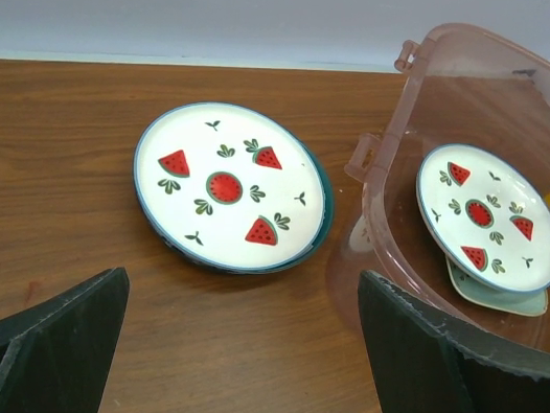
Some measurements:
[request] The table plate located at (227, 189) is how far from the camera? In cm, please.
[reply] In camera coordinates, the table plate located at (227, 189) has a depth of 42.6cm.
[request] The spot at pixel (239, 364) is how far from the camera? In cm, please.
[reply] In camera coordinates, the spot at pixel (239, 364) has a depth of 37.0cm.
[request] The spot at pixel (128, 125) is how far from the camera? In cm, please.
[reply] In camera coordinates, the spot at pixel (128, 125) has a depth of 47.3cm.
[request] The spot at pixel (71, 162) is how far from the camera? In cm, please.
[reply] In camera coordinates, the spot at pixel (71, 162) has a depth of 42.6cm.
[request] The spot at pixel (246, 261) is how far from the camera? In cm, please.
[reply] In camera coordinates, the spot at pixel (246, 261) has a depth of 38.4cm.
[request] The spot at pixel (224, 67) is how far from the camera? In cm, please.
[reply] In camera coordinates, the spot at pixel (224, 67) has a depth of 57.2cm.
